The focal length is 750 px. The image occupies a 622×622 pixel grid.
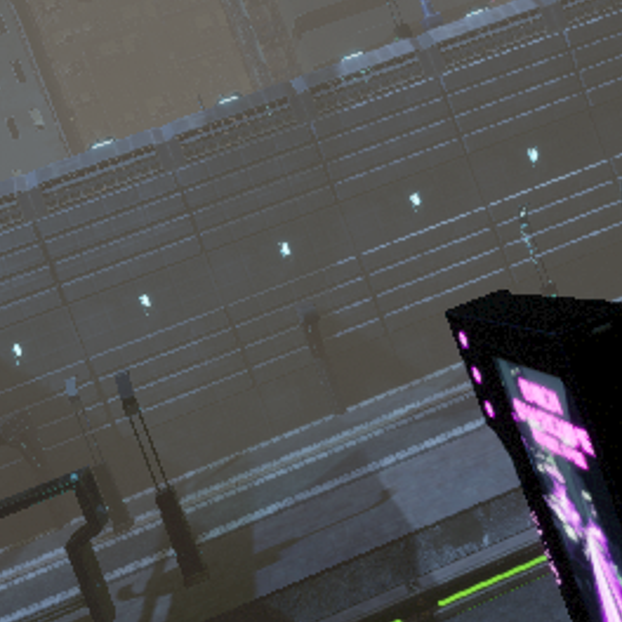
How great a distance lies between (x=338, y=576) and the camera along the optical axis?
17.6m

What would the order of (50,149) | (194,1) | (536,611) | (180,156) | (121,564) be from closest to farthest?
(536,611) < (121,564) < (180,156) < (50,149) < (194,1)

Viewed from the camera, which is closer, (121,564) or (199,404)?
(121,564)

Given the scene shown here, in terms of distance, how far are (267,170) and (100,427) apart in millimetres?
12642

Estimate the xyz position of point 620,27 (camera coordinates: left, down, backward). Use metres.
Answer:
(-13.79, -12.69, -32.55)

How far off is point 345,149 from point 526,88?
8.61 m

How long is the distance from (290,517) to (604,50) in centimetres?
2451

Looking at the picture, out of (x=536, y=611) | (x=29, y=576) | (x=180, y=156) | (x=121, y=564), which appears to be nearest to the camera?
(x=536, y=611)

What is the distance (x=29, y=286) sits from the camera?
30761 millimetres

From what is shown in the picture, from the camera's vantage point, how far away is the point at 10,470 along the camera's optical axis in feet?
102

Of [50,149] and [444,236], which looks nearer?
[444,236]

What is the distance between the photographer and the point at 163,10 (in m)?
68.6

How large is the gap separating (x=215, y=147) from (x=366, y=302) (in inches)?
363

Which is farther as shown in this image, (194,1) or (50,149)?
(194,1)

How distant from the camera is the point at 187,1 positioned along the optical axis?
69.5 m

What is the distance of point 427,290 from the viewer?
32362 millimetres

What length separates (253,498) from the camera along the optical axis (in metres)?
25.0

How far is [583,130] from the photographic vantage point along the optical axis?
1294 inches

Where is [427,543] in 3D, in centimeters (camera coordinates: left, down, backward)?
(-270, 527, -1765)

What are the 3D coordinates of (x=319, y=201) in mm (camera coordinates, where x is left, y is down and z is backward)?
(-374, -4731, -31702)

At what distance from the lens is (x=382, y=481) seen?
858 inches

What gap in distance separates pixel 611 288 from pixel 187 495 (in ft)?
66.3

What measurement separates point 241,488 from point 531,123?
1962 cm
